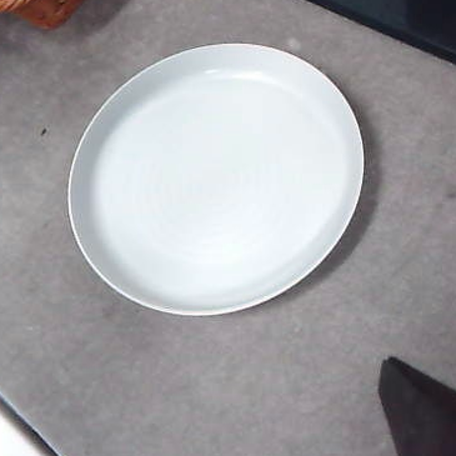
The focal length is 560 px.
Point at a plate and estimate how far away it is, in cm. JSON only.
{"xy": [215, 176], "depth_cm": 36.3}
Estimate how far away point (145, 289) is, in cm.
34.4
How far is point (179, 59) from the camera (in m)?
0.388
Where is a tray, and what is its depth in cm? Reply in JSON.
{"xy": [412, 0], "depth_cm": 36.7}
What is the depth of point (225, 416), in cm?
31.2
